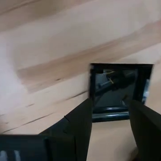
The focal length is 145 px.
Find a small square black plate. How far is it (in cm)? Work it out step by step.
Location: (115, 87)
Opposite edges: (89, 92), (147, 93)
Span in the image = √((147 - 89)² + (93 - 92)²) = 58 px
Physical span ≈ 6.6 cm
Distance = focal length × physical span / span in the image = 145 × 6.6 / 58 = 16.5 cm
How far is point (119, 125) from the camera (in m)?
0.183
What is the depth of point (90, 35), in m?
0.136
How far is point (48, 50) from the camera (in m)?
0.131
